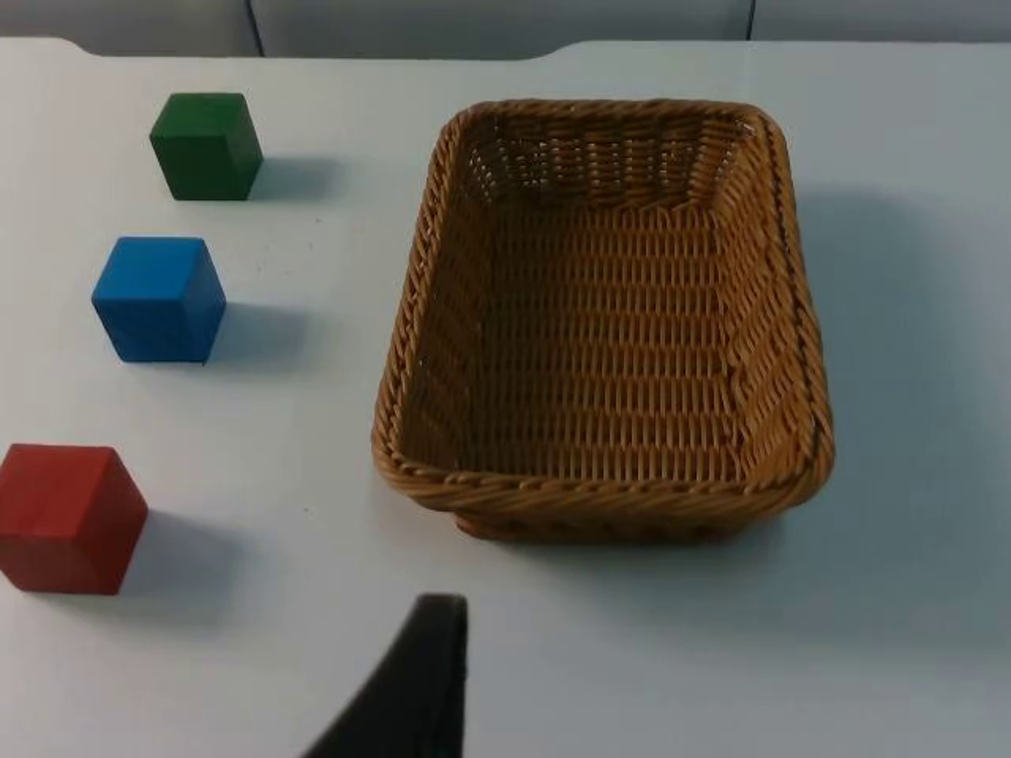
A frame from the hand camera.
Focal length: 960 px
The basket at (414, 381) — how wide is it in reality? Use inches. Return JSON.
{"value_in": 7.8}

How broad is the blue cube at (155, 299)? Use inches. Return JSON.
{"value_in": 3.0}

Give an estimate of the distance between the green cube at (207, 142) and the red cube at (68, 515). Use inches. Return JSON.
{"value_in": 11.4}

